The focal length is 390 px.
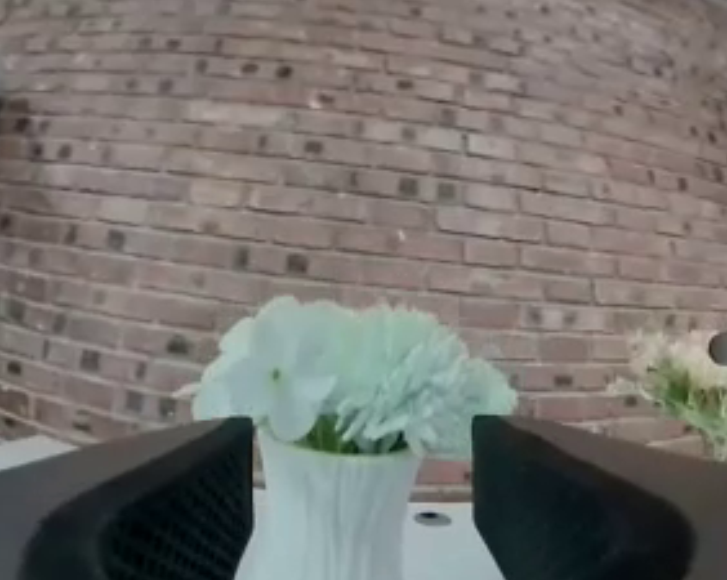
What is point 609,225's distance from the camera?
781 mm

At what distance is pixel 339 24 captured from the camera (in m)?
0.777

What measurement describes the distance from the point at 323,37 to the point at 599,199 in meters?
0.734

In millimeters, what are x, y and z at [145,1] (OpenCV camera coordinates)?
(-559, -715, 740)

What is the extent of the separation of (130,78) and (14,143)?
0.322m

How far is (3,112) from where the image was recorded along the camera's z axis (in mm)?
679

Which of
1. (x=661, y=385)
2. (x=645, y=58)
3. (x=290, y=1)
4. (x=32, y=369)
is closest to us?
(x=661, y=385)

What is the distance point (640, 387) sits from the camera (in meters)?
0.471

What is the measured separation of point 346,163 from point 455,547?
66.5 centimetres

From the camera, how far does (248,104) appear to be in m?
0.735

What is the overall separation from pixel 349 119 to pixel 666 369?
705mm

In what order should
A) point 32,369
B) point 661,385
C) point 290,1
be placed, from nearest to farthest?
point 661,385 < point 32,369 < point 290,1

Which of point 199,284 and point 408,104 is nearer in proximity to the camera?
point 199,284

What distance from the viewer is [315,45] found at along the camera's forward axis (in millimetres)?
764

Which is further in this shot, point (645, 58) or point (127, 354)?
point (645, 58)

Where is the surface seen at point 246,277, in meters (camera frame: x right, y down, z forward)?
(-0.215, -0.021, 0.697)

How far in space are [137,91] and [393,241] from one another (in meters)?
0.653

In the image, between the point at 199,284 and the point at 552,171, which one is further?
the point at 552,171

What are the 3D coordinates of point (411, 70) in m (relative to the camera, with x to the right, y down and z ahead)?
(0.109, -0.487, 0.778)

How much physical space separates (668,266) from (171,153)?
1.140 meters

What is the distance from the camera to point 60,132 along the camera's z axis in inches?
27.14

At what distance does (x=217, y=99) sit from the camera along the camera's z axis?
730mm

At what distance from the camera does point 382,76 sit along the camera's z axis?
0.770 m
